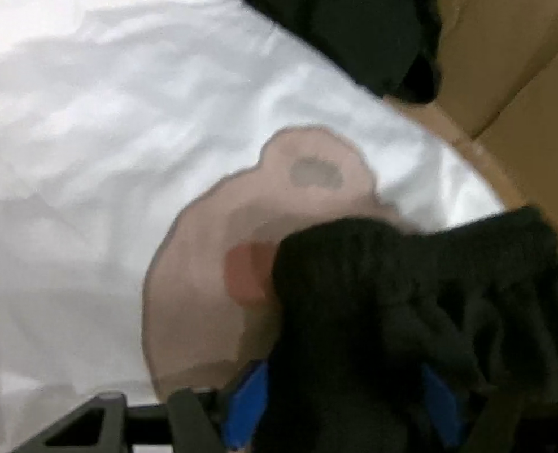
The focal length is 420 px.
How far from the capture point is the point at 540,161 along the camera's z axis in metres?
0.350

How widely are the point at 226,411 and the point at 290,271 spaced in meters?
0.075

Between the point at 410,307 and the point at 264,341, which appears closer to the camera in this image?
the point at 410,307

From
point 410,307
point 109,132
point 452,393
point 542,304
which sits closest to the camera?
point 452,393

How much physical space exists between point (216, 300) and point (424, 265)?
9.1cm

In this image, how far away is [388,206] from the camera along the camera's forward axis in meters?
0.245

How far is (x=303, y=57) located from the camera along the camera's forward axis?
0.298m

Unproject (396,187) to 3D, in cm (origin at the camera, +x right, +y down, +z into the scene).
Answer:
(7.4, -2.5, 25.6)

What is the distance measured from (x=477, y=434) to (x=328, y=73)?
10.93 inches

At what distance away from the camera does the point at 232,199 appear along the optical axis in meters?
0.211

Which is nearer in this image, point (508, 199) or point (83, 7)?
point (83, 7)

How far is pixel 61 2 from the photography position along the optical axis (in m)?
0.225

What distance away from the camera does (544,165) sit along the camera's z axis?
348mm

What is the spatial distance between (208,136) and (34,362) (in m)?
0.146

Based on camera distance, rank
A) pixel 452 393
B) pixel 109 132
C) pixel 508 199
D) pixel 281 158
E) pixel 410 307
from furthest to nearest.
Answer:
pixel 508 199
pixel 281 158
pixel 109 132
pixel 410 307
pixel 452 393

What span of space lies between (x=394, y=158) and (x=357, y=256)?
0.135 metres

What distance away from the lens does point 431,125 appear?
0.375 meters

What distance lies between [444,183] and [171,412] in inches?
9.69

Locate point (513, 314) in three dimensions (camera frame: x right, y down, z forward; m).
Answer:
(0.106, 0.039, 0.165)

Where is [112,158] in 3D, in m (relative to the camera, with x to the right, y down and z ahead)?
(-0.085, -0.036, 0.200)

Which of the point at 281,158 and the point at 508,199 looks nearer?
the point at 281,158

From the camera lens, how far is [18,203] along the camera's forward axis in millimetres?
170

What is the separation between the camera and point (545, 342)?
6.14 inches
